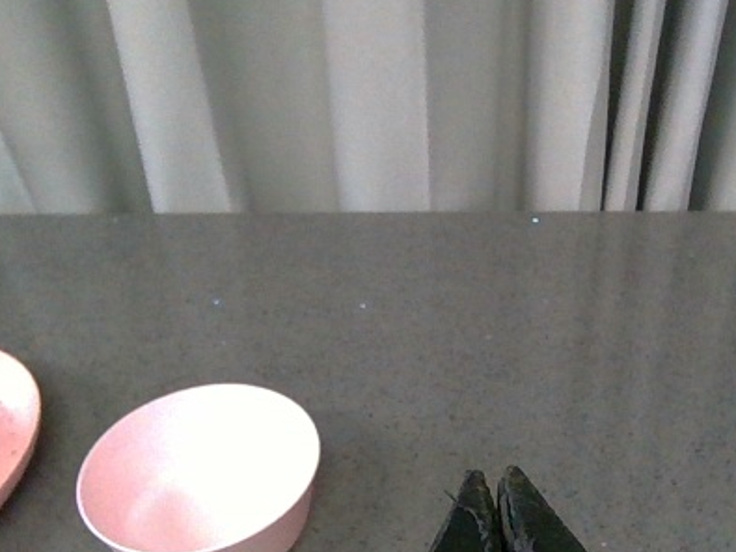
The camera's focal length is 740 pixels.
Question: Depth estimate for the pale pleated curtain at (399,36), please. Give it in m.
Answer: 0.644 m.

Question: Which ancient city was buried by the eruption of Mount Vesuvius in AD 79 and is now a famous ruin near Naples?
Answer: Pompeii

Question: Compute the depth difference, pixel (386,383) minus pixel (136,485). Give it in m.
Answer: 0.090 m.

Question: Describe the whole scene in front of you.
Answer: A grey speckled surface stretches back to pale hanging drapes. A pink bowl sits at the lower left, with part of another pink item at the left edge. The dark tips of my gripper show at the bottom, and the rest of the surface is mostly clear.

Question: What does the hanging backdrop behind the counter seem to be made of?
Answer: Fabric

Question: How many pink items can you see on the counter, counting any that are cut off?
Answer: I can see two pink items, one of them cut off by the left edge.

